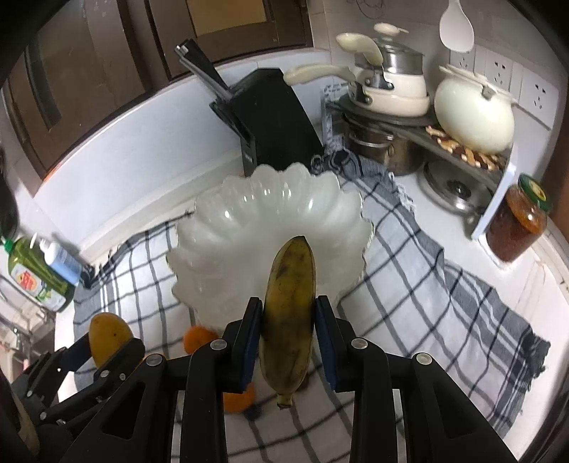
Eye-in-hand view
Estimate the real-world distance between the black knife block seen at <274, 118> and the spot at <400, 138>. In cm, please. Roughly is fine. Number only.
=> 23
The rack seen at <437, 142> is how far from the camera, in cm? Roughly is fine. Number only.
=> 27
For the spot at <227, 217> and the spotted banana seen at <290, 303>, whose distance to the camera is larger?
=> spot at <227, 217>
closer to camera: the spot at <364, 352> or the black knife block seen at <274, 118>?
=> spot at <364, 352>
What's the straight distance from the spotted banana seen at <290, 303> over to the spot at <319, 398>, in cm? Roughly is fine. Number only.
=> 18
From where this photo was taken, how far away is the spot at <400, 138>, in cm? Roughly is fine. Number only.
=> 34
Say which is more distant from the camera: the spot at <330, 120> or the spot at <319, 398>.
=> spot at <330, 120>
